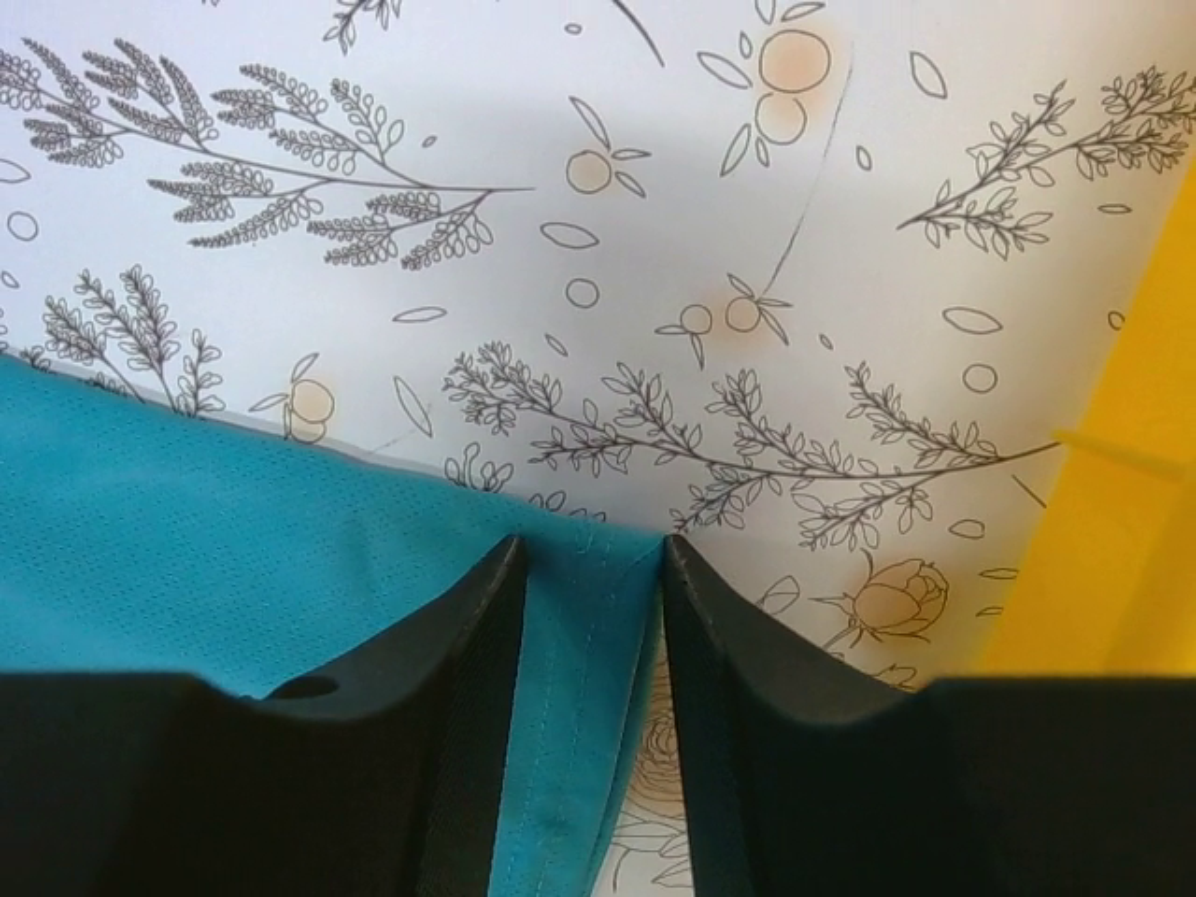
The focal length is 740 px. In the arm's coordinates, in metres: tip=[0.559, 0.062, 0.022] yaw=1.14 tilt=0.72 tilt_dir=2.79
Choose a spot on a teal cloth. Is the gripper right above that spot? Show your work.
Teal cloth: pixel (221, 552)
Going straight down, the gripper lands at: (592, 548)
Offset right in the image ≈ -0.079 m
Offset up in the image ≈ -0.002 m
Image right, in the arm's axes = (cos(yaw), sin(yaw)) = (cos(1.14), sin(1.14)) = (0.418, 0.909)
Image up, in the arm's axes = (-sin(yaw), cos(yaw)) = (-0.909, 0.418)
Move = offset right · image right + offset up · image up = -0.079 · (0.418, 0.909) + (-0.002) · (-0.909, 0.418) = (-0.031, -0.073) m
New position = tip + move = (0.559, 0.062) + (-0.031, -0.073) = (0.528, -0.011) m
Length of the move = √((-0.031)² + (-0.073)²) = 0.079 m
Lined up (within 0.02 m)? 0.079 ≥ 0.02, so no
